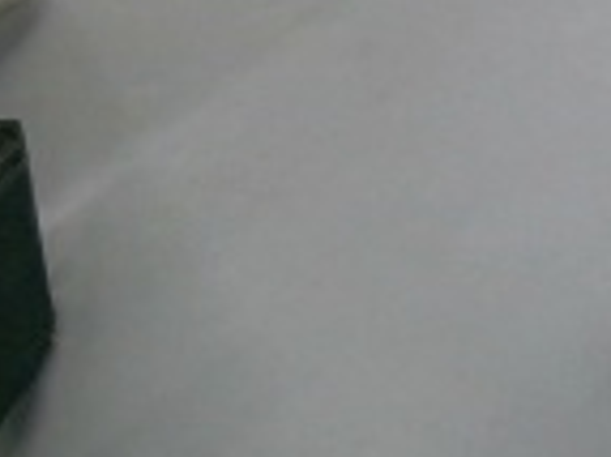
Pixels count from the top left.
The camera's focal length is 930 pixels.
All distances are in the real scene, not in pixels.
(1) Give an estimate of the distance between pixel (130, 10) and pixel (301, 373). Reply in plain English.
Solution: Best guess: 4.9 centimetres.
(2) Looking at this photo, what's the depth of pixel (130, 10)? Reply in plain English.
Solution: Roughly 11.2 centimetres.
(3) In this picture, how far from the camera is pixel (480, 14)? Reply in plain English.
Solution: It's 10.8 centimetres away.
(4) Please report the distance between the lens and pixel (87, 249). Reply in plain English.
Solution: The camera is 10.2 centimetres from pixel (87, 249).
